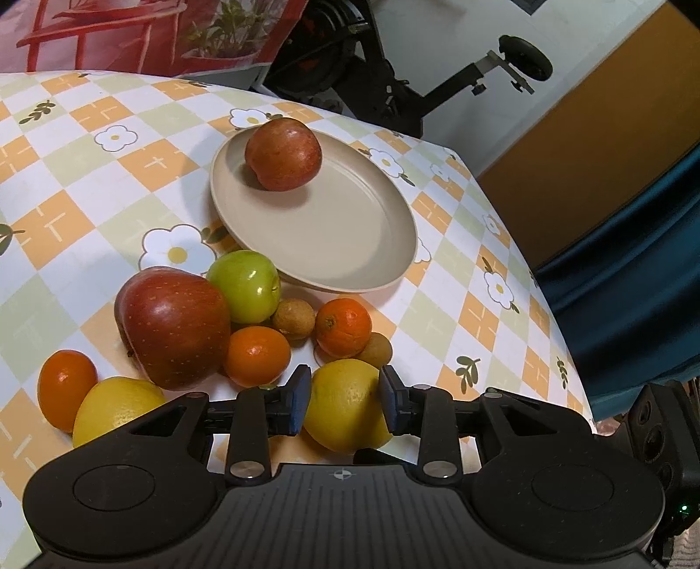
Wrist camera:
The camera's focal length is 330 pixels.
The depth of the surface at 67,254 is 0.160 m.
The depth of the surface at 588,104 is 0.517 m.
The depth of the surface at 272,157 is 0.234 m.
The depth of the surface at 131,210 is 0.200 m.
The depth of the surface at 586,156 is 0.594 m.
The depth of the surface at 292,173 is 0.244 m.
